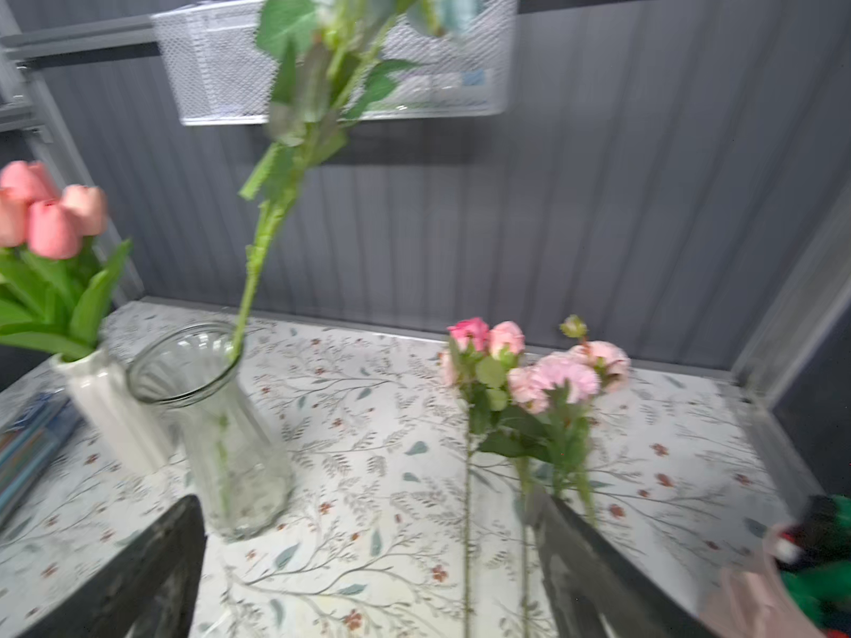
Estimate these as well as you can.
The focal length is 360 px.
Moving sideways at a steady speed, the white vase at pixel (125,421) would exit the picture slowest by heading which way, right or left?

right

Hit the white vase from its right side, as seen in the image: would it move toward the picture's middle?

no

